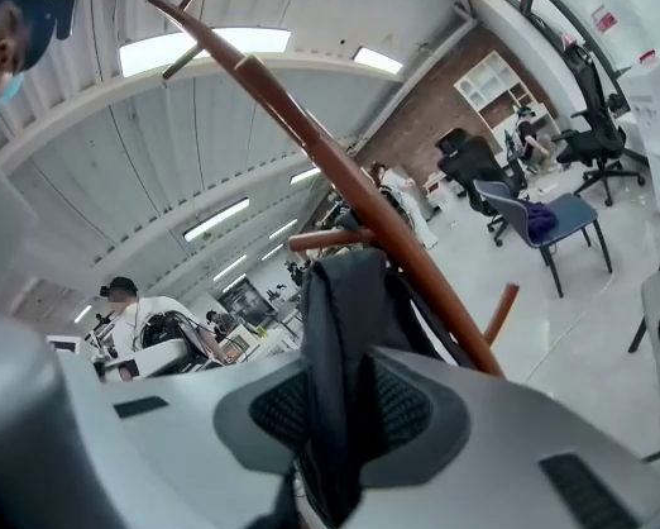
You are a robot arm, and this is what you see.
dist the spot at pixel [280, 96] to the spot at pixel [412, 103]?
Options: 8.79 meters | 4.77 meters

4.77 meters

Camera distance of the spot at pixel [382, 130]?
Options: 9.67 meters | 6.16 meters | 3.93 meters

3.93 meters

Quick one: the spot at pixel [412, 103] nearer the lens than the spot at pixel [309, 99]?
Options: No | Yes

No

How far is the spot at pixel [382, 130] from the spot at pixel [309, 99]?
Options: 3.67 meters | 2.45 meters

2.45 meters

Along the viewing direction, how far away is the spot at pixel [239, 146]?
Options: 1.19 meters | 2.30 meters

2.30 meters

